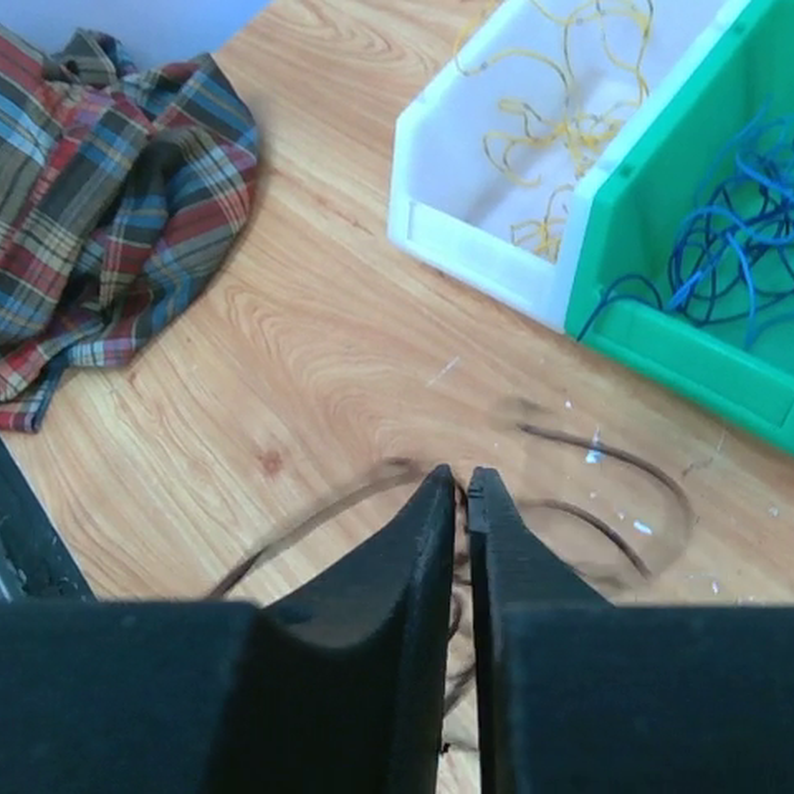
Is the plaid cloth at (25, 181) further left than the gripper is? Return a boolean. True
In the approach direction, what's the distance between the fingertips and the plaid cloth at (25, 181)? 10.8 in
